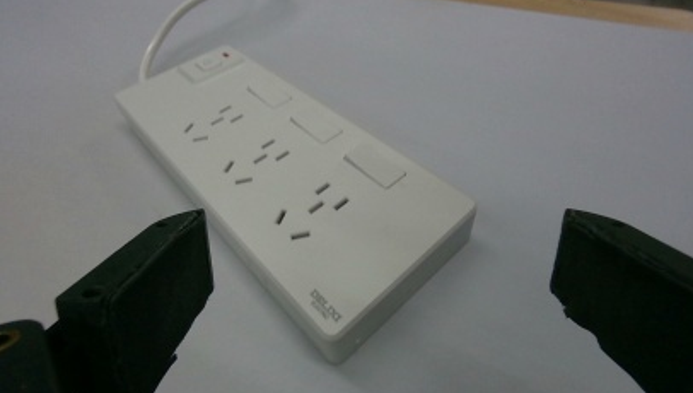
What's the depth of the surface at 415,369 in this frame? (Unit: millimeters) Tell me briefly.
I'd estimate 140 millimetres.
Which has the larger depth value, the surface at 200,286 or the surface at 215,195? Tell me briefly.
The surface at 215,195 is the more distant one.
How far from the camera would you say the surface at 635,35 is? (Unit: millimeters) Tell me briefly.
284 millimetres or so.
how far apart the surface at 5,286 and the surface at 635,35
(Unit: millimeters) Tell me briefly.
About 432 millimetres.
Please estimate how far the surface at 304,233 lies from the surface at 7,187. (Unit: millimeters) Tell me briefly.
roughly 195 millimetres
